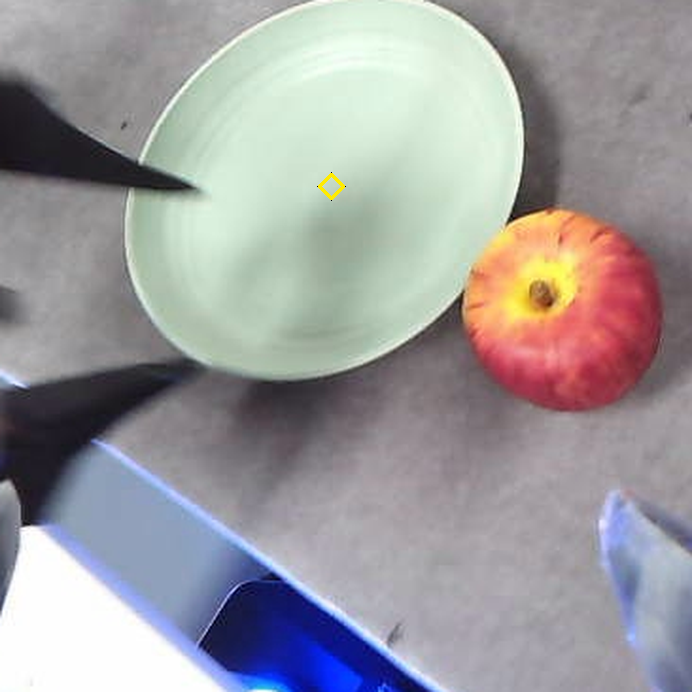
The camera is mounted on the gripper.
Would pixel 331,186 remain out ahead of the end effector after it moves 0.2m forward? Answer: yes
